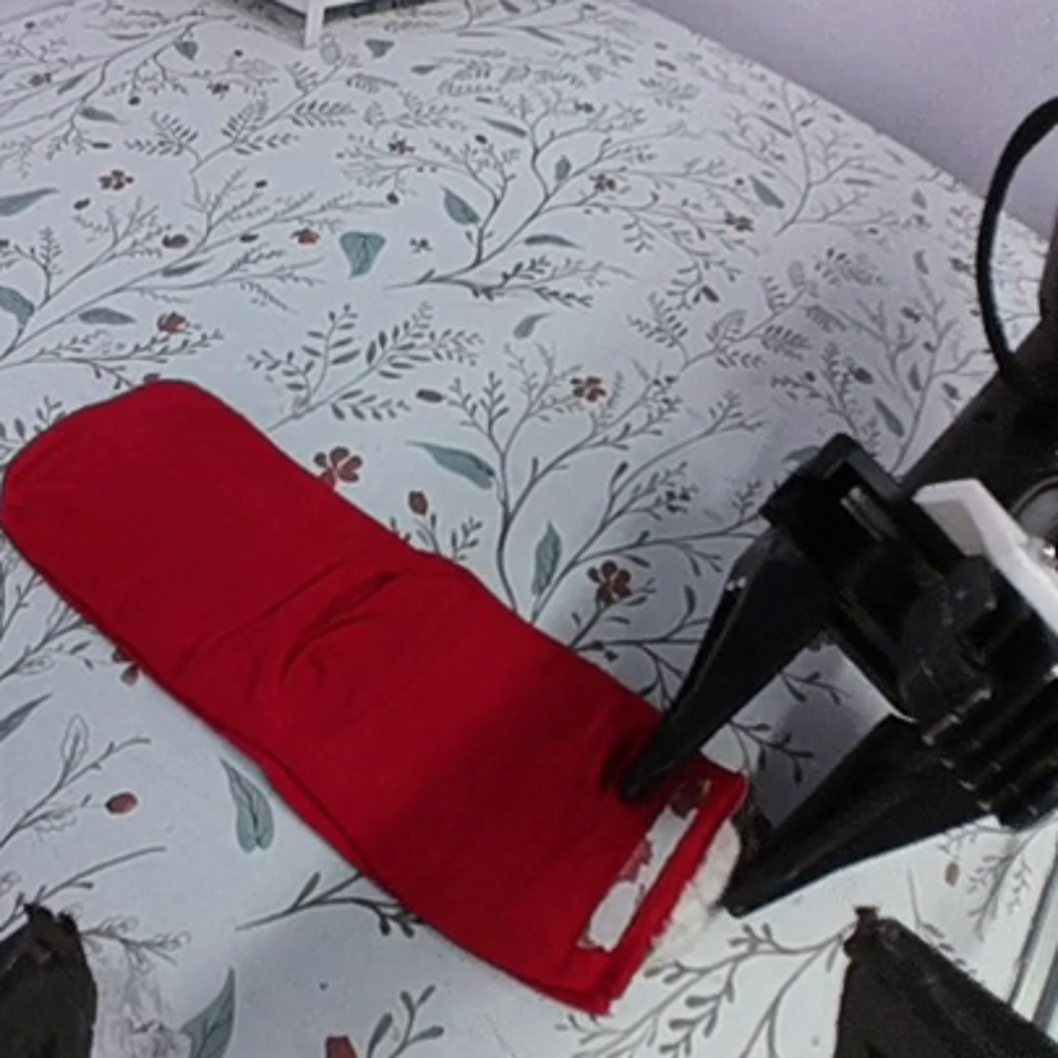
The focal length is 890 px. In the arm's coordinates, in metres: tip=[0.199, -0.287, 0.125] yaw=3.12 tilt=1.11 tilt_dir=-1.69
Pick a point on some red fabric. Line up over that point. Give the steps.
Red fabric: at (440, 737)
Where the gripper would land: (364, 1051)
Offset right in the picture: about 0.016 m
Offset up in the picture: about 0.082 m
Picture right, in the arm's axes = (cos(yaw), sin(yaw)) = (cos(3.12), sin(3.12)) = (-1.000, 0.022)
Picture up, in the arm's axes = (-sin(yaw), cos(yaw)) = (-0.022, -1.000)
Move = offset right * picture right + offset up * picture up = 0.016 * (-1.000, 0.022) + 0.082 * (-0.022, -1.000) = (-0.018, -0.082) m
Target = tip + move = (0.199, -0.287) + (-0.018, -0.082) = (0.181, -0.369) m
Distance to move = sqrt((-0.018)^2 + (-0.082)^2) = 0.084 m
Lined up before the move (within 0.02 m)? 0.084 >= 0.02, so no
